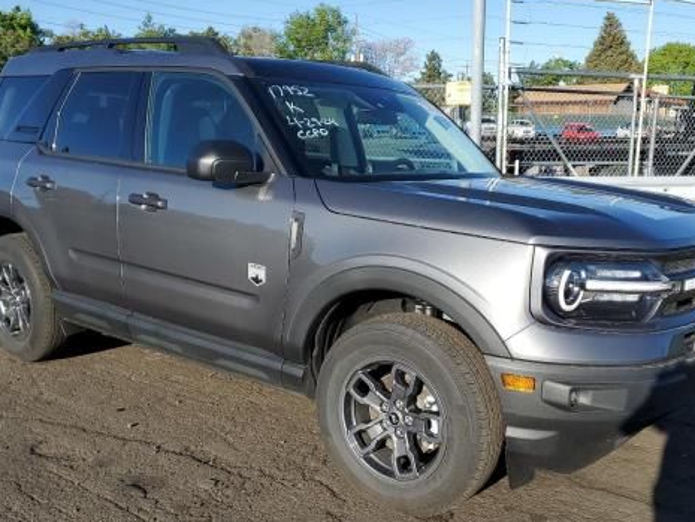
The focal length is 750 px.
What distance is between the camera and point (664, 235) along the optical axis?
113 inches

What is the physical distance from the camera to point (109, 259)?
13.6 feet

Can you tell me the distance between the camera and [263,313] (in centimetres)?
343

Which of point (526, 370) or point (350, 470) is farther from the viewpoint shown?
point (350, 470)

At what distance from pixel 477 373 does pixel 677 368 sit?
0.75 m

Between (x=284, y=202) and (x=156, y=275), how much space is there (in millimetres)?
956

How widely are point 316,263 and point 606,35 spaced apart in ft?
254

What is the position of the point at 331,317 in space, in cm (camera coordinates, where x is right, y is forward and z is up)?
(-7, 334, -25)

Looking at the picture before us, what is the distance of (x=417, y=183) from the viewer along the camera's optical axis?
3.48 meters

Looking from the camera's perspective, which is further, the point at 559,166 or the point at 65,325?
the point at 559,166

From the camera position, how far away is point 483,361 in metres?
2.81

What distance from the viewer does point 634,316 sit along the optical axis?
2724mm

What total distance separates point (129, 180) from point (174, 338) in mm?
865

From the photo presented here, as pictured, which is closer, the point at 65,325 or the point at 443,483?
the point at 443,483

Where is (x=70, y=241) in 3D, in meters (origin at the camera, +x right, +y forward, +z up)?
(-1.58, 4.40, 0.11)

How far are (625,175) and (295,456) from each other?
333 inches

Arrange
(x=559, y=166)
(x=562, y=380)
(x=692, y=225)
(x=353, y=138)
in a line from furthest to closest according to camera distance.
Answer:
1. (x=559, y=166)
2. (x=353, y=138)
3. (x=692, y=225)
4. (x=562, y=380)

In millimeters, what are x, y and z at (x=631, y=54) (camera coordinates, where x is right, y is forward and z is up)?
(27546, 72870, 19976)

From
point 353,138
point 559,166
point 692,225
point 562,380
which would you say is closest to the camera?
point 562,380

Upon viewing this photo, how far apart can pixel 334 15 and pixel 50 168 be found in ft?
203

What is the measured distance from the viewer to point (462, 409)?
279 cm

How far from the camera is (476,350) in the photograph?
2.86m

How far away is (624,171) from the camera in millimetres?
10902
